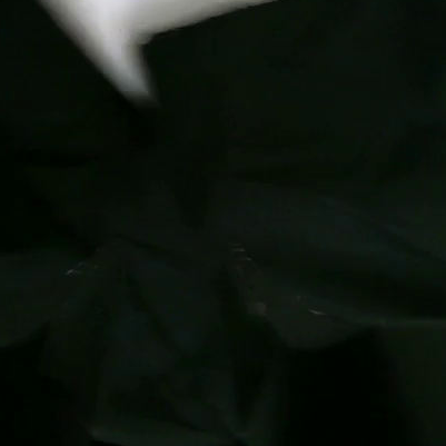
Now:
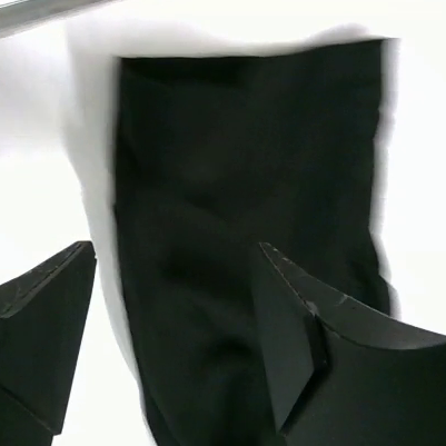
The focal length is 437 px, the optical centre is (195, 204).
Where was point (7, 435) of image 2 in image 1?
on the gripper
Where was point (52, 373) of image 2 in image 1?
on the gripper
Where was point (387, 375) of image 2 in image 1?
on the gripper
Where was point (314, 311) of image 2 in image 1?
on the gripper
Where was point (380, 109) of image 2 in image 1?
out of view
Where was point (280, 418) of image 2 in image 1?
on the gripper
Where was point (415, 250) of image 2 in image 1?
out of view
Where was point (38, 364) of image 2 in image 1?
on the gripper
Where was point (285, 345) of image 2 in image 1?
on the gripper
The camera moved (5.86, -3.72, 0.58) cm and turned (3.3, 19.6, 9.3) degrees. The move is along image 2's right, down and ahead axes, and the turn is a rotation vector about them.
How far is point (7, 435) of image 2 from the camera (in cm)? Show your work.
Match in image 1: it moves with the camera, so can't triangulate
Estimated depth ≈ 7.8 cm
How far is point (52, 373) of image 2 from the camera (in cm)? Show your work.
Match in image 1: it moves with the camera, so can't triangulate
Estimated depth ≈ 10.3 cm
